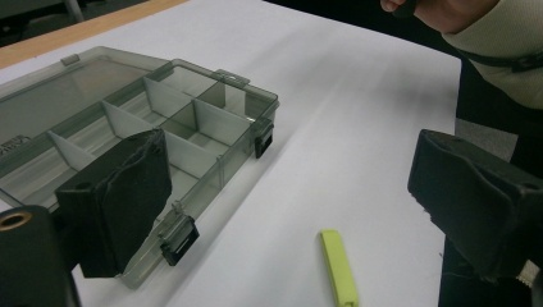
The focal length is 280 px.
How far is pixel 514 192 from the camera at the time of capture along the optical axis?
0.06 metres

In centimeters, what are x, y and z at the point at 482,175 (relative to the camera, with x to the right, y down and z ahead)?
(5.0, 0.5, 6.6)

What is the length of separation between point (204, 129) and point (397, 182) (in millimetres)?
195

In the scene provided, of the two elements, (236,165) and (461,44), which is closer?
(236,165)

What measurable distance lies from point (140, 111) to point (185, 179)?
10.3 cm

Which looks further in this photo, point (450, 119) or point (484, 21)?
point (450, 119)

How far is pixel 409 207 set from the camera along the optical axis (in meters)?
0.24

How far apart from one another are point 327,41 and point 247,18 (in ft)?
0.52

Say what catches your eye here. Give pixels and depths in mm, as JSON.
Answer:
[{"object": "box", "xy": [194, 122], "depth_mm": 273}, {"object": "stick", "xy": [340, 265], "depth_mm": 191}]

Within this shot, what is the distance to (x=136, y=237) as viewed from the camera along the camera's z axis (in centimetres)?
7.2

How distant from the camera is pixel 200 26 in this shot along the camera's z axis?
0.47 meters

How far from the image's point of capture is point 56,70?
1.106 ft

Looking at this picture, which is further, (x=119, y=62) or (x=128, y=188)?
(x=119, y=62)

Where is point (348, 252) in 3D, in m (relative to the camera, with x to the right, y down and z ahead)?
(0.058, 0.075, 0.210)

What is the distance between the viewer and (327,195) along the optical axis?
0.807 feet

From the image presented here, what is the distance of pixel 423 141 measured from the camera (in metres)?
0.08

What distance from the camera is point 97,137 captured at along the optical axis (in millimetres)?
259

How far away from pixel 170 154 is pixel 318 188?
133 millimetres
